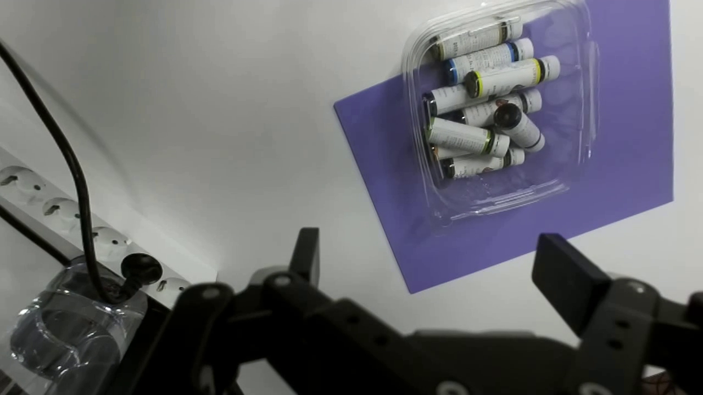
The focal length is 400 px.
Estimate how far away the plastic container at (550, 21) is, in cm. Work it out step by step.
Actual size ≈ 19.0 cm
Edge pixels: (412, 127), (596, 81)
Apparent size = √((596 − 412)² + (127 − 81)²) = 190 px
Depth = focal length × actual size / apparent size = 400 × 19.0 / 190 = 40.0 cm
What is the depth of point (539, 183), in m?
0.450
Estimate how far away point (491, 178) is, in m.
0.440
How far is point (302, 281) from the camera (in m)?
0.115
